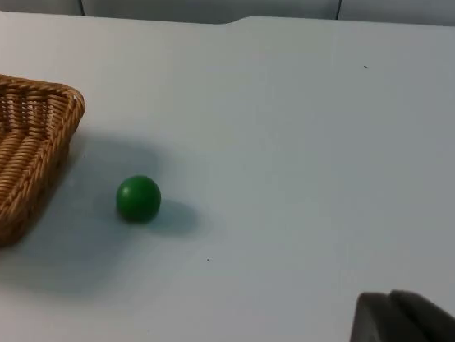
If someone blew on the green ball from the side facing the middle of the photo, which way would it drift in the image, right or left? -> left
Relative to the green ball, is steering to the left a move toward or away from it? -> toward
